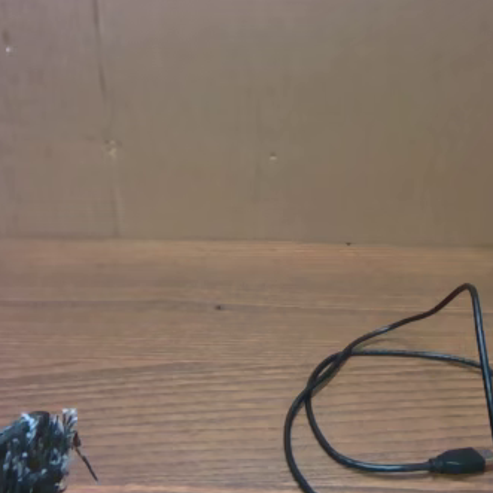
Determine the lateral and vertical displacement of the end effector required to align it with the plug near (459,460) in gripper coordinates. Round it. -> 0.09 m to the right, then 0.17 m down.
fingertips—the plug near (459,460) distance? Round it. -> 0.25 m.
